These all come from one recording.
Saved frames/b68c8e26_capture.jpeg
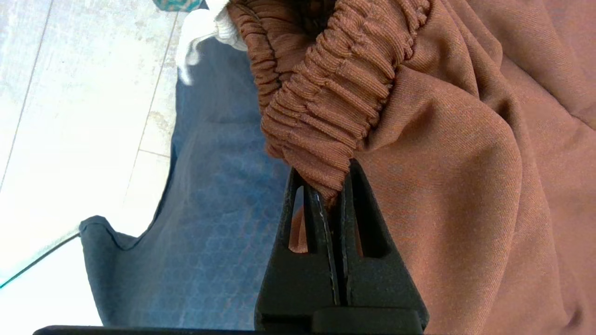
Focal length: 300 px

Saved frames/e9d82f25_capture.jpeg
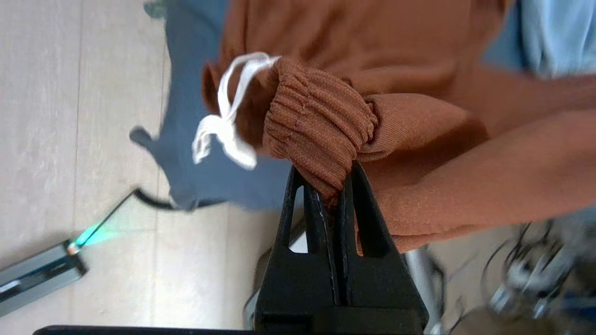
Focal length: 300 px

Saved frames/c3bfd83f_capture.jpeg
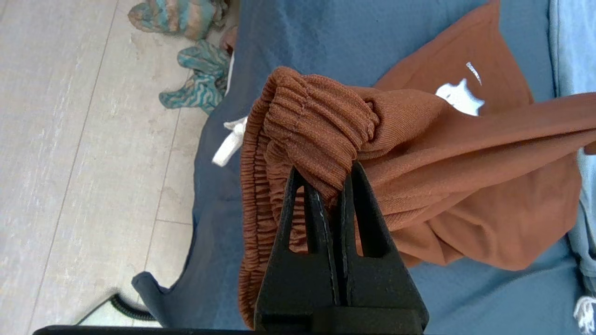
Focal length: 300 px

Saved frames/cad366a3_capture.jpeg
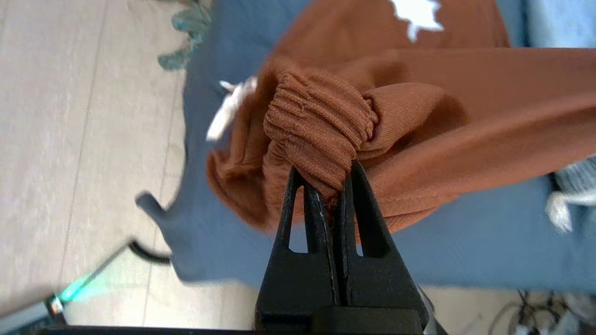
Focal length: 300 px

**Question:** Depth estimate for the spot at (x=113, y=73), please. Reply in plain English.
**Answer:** Measured from the camera, the spot at (x=113, y=73) is 796 millimeters away.

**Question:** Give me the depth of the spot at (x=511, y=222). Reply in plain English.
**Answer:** Relative to the camera, the spot at (x=511, y=222) sits at a depth of 434 millimeters.

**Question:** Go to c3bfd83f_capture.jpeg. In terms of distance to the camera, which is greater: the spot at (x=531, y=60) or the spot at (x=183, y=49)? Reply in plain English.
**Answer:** Looking at the spot at (x=531, y=60) and the spot at (x=183, y=49), the one further back is the spot at (x=183, y=49).

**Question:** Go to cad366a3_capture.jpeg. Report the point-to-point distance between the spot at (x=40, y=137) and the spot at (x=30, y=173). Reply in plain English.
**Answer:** The straight-line distance between the spot at (x=40, y=137) and the spot at (x=30, y=173) is 92 millimeters.

